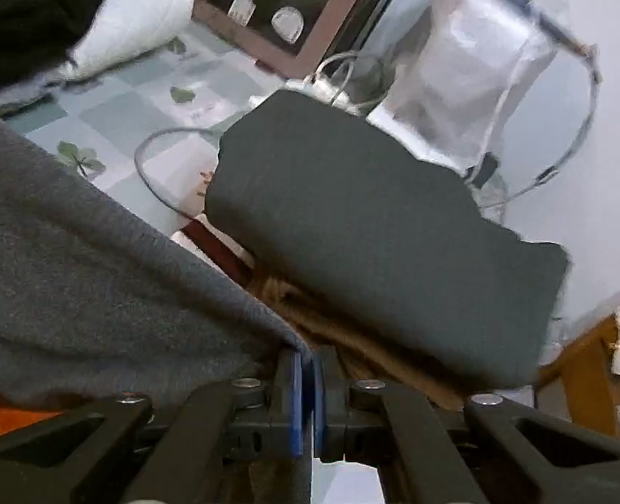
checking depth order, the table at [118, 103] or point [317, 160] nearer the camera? point [317, 160]
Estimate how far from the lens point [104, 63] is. about 21.9in
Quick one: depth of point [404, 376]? about 13.4in
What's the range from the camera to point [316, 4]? about 29.4in
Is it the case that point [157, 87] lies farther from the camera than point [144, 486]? yes
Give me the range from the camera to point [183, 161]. about 21.8in
